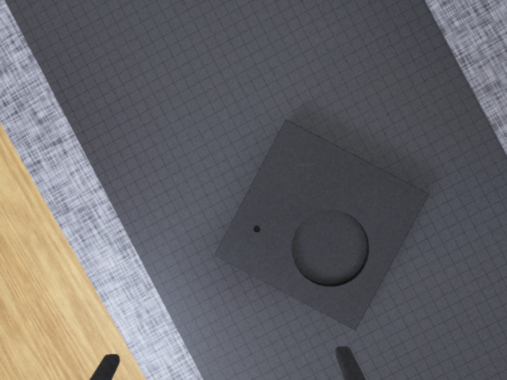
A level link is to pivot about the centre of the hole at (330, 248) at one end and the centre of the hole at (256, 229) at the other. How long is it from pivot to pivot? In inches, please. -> 1.9 inches
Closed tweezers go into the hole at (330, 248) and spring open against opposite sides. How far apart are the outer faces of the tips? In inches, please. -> 2.0 inches
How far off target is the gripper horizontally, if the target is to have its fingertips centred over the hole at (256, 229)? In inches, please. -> 1.7 inches
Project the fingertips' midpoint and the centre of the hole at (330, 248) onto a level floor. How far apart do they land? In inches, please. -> 2.6 inches
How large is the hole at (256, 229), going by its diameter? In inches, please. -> 0.2 inches
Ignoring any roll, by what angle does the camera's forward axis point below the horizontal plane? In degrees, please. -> 88°
